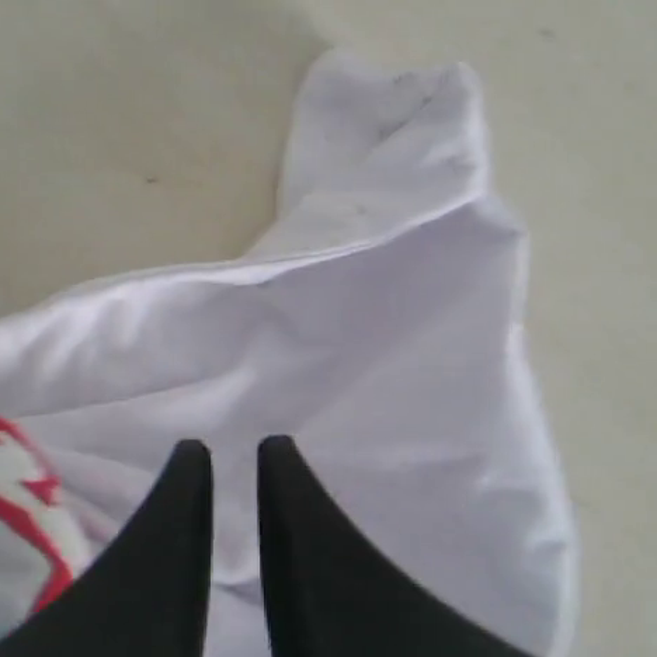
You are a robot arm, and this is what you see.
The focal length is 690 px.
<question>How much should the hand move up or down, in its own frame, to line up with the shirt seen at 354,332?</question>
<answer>3.8 cm down.</answer>
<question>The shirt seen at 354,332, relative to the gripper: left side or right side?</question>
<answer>Right.</answer>
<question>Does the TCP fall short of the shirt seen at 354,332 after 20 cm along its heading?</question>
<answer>Nope.</answer>
